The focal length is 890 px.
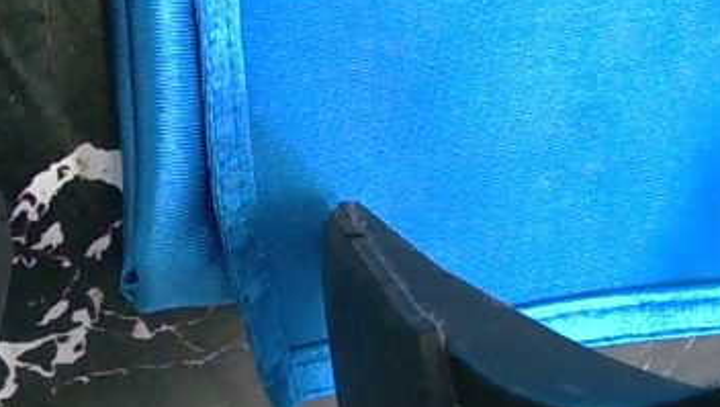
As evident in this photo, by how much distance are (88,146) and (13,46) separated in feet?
0.070

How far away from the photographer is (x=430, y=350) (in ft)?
0.283

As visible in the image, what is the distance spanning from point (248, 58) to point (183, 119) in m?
0.015

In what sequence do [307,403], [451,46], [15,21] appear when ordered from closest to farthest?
1. [15,21]
2. [451,46]
3. [307,403]

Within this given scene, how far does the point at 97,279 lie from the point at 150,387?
0.079 feet

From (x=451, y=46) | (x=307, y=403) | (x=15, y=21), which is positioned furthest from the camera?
(x=307, y=403)

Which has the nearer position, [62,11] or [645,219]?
[62,11]

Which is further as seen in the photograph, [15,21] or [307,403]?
[307,403]

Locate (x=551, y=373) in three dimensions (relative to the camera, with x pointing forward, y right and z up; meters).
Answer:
(0.080, 0.015, -0.014)

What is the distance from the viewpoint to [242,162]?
146 mm

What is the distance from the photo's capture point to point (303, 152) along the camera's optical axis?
15.3 centimetres

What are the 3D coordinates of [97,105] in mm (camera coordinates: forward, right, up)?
(145, -45, 16)

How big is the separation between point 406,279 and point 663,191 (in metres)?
0.088

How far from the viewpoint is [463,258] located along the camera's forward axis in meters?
0.168

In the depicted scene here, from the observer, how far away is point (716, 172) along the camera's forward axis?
0.593ft

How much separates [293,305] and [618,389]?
0.093 metres

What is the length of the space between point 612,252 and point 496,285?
0.078ft

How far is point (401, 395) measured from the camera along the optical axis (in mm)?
93

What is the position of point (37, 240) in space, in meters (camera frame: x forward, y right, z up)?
(0.149, -0.056, -0.007)

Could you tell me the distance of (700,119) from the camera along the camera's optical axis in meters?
0.177

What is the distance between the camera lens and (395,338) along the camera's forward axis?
0.095m

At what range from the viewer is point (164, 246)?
14.7 centimetres
